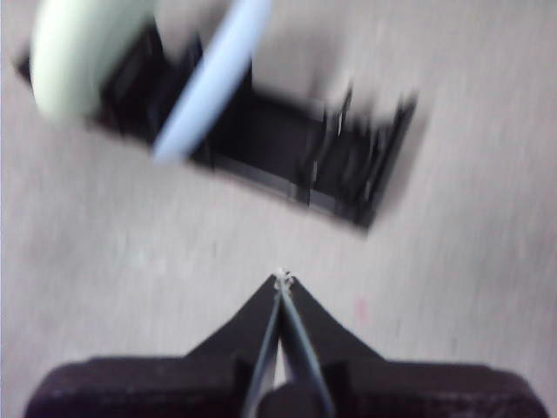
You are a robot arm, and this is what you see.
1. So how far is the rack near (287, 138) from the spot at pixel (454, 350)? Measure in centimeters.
~27.4 cm.
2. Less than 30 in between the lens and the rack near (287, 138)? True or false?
True.
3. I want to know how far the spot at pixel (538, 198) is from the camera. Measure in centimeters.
~41.6 cm.
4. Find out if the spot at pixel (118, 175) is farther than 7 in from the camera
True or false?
True.
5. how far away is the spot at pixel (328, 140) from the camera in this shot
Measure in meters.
~0.420 m.
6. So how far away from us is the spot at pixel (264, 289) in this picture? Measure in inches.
~4.5 in.
